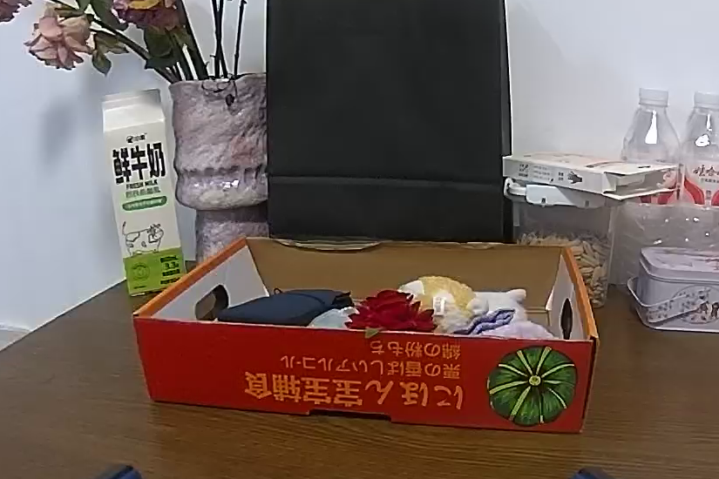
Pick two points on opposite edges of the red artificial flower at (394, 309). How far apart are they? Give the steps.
Actual span ≈ 5.2 cm
Opposite edges: (356, 309), (433, 311)
Apparent span = √((433 − 356)² + (311 − 309)²) = 77 px
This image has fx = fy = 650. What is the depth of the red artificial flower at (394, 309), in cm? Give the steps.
Distance = focal length × actual span ÷ apparent span = 650 × 5.2 ÷ 77 = 43.9 cm
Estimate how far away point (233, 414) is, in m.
0.471
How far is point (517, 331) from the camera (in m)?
0.444
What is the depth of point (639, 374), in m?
0.502
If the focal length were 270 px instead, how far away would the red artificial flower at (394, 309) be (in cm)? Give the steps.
Distance = focal length × actual span ÷ apparent span = 270 × 5.2 ÷ 77 = 18.2 cm
